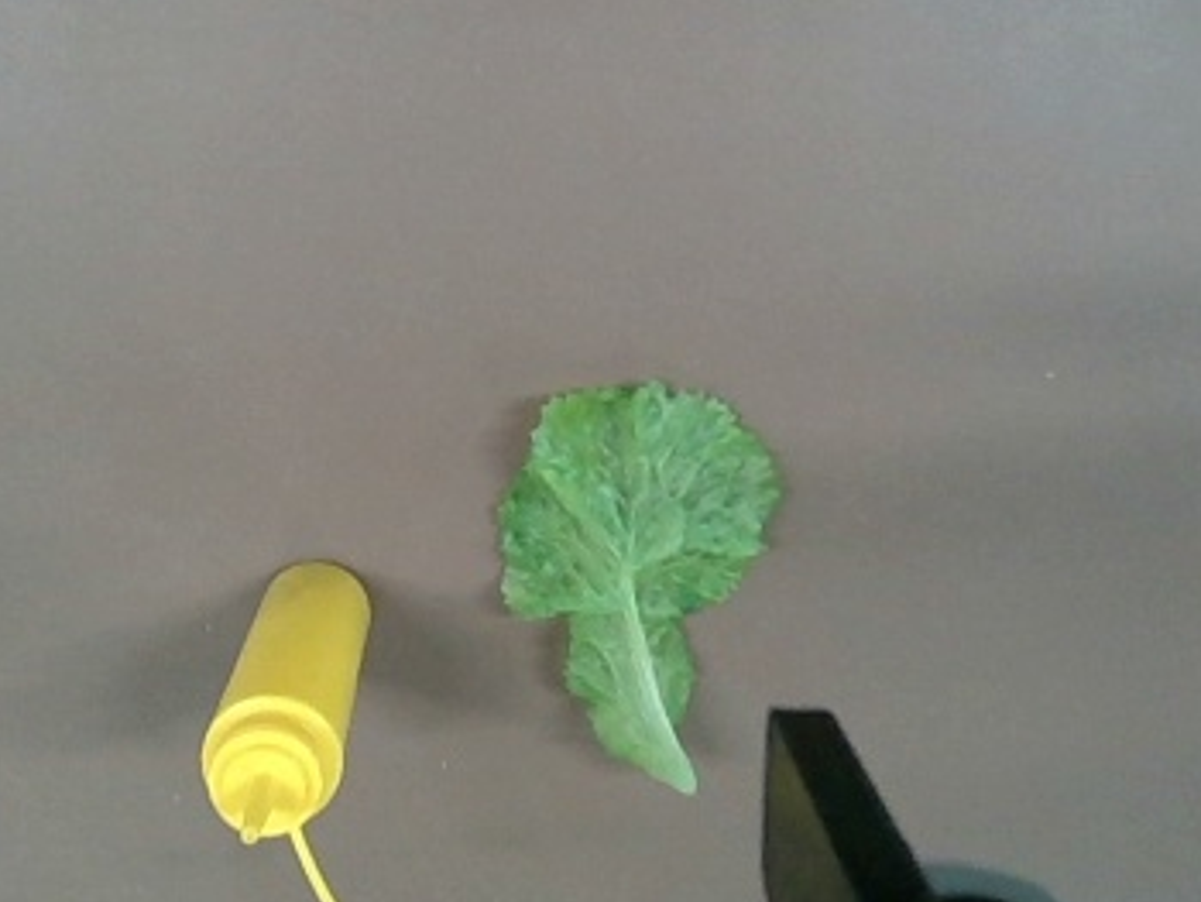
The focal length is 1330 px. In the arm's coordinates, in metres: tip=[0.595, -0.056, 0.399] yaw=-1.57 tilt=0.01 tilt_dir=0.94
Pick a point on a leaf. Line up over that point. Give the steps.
Leaf: at (639, 505)
Where the gripper would land: (445, 292)
Gap right in the image ≈ 0.080 m
Gap up in the image ≈ -0.088 m
Image right, in the arm's axes = (cos(yaw), sin(yaw)) = (cos(-1.57), sin(-1.57)) = (0.001, -1.000)
Image up, in the arm's axes = (-sin(yaw), cos(yaw)) = (1.000, 0.001)
Move = gap right × image right + gap up × image up = 0.080 × (0.001, -1.000) + (-0.088) × (1.000, 0.001) = (-0.088, -0.080) m
Goal = tip + move = (0.595, -0.056) + (-0.088, -0.080) = (0.507, -0.136) m
Distance to move = √((-0.088)² + (-0.080)²) = 0.119 m
Already lined up (within 0.02 m)? 0.119 ≥ 0.02, so no
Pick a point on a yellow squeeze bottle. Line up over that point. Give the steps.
Yellow squeeze bottle: at (272, 756)
Where the gripper would land: (445, 292)
Gap right in the image ≈ -0.056 m
Gap up in the image ≈ -0.131 m
Image right, in the arm's axes = (cos(yaw), sin(yaw)) = (cos(-1.57), sin(-1.57)) = (0.001, -1.000)
Image up, in the arm's axes = (-sin(yaw), cos(yaw)) = (1.000, 0.001)
Move = gap right × image right + gap up × image up = -0.056 × (0.001, -1.000) + (-0.131) × (1.000, 0.001) = (-0.131, 0.056) m
Goal = tip + move = (0.595, -0.056) + (-0.131, 0.056) = (0.464, 0.000) m
Distance to move = √((-0.131)² + 0.056²) = 0.142 m
Already lined up (within 0.02 m)? 0.142 ≥ 0.02, so no
